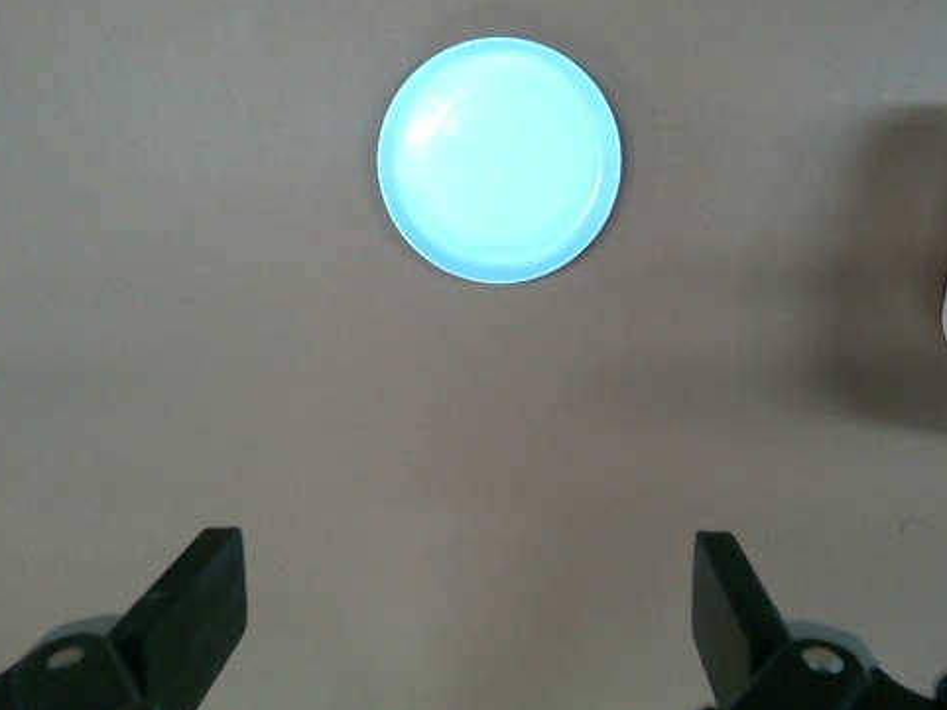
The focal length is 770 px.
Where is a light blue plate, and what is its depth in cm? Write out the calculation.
Position in the image: (499, 140)
Edge pixels: (500, 38), (500, 282)
Span in pixels = 282 − 38 = 244 px
True span ≈ 18.5 cm
Depth = focal length × true span / span in pixels = 770 × 18.5 / 244 = 58.4 cm
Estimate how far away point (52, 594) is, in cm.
66.7
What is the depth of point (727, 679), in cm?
12.7
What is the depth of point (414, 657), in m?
0.67
